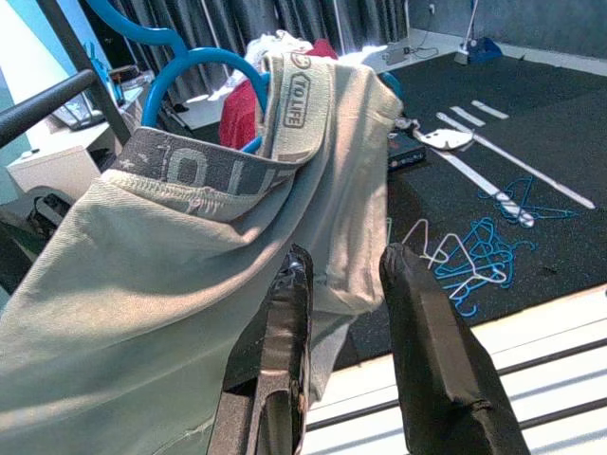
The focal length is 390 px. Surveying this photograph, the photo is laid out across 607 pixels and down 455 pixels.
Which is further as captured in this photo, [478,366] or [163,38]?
[163,38]

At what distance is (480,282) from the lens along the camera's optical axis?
106.1 centimetres

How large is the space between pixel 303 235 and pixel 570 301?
1034 millimetres

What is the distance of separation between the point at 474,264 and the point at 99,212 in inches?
44.40

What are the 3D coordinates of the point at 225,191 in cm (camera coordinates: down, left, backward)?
(-1.5, 3.4, -15.7)

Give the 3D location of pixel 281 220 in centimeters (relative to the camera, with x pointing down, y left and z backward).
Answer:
(-0.4, 1.2, -16.6)

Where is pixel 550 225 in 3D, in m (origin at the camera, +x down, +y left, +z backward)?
(-0.012, -0.720, -1.173)

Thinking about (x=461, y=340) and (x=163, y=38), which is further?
(x=163, y=38)

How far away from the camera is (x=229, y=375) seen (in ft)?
0.22

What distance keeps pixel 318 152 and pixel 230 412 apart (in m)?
0.17

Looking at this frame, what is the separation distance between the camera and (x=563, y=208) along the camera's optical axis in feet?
4.00

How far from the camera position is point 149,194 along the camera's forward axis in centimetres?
13.3

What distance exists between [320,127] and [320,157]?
21mm

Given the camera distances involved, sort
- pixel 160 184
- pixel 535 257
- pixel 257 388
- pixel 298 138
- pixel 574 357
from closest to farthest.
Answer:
pixel 257 388, pixel 160 184, pixel 298 138, pixel 574 357, pixel 535 257

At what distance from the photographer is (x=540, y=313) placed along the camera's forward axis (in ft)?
3.13

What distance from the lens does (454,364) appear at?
0.217ft

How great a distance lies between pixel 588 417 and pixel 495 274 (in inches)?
15.40

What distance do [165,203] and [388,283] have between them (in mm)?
83

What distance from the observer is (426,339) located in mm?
71

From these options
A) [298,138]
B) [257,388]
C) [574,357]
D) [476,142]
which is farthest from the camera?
[476,142]

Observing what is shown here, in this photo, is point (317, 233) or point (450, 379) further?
point (317, 233)

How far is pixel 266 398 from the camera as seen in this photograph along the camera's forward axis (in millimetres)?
62

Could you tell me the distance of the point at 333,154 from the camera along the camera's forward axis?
0.807 ft
